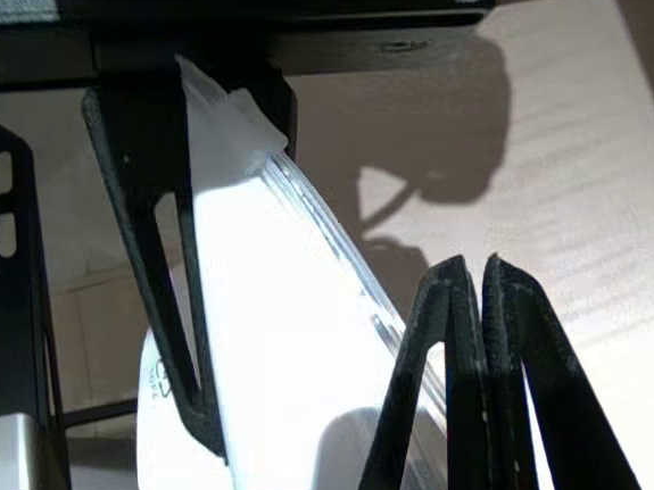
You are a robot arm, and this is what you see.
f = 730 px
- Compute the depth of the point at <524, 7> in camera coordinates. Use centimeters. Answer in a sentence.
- Judging by eye, the point at <524, 7> is 38.4 cm from the camera.
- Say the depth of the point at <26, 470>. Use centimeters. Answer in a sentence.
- The point at <26, 470> is at a depth of 45.5 cm.
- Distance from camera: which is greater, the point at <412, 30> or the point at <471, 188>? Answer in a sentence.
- Depth comparison of the point at <412, 30> and the point at <471, 188>: the farther is the point at <471, 188>.
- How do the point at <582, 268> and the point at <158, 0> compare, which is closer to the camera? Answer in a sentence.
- The point at <582, 268> and the point at <158, 0> differ in depth, and the closer of them is the point at <158, 0>.
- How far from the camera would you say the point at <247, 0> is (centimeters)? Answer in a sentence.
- The distance between the lens and the point at <247, 0> is 12.6 cm.
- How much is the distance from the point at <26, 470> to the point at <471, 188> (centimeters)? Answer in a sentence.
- Going straight from the point at <26, 470> to the point at <471, 188> covers 31.6 cm.
